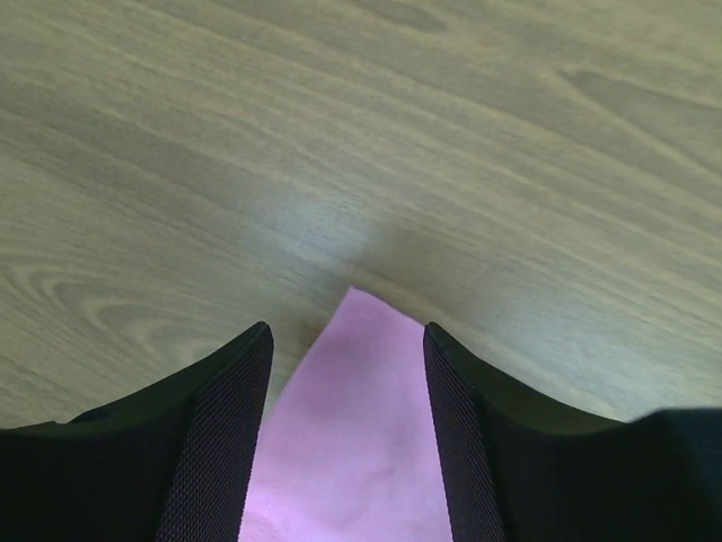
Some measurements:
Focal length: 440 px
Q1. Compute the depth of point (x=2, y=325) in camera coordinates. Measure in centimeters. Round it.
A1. Looks like 19 centimeters.

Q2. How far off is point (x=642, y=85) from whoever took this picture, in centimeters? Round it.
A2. I'd estimate 18 centimeters.

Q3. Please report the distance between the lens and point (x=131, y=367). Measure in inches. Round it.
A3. 7 inches from the camera.

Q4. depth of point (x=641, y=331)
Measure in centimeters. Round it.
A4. Its depth is about 18 centimeters.

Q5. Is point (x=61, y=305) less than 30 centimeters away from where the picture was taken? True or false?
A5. true

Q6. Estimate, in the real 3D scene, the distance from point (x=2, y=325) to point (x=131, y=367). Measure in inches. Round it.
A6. ~2 inches

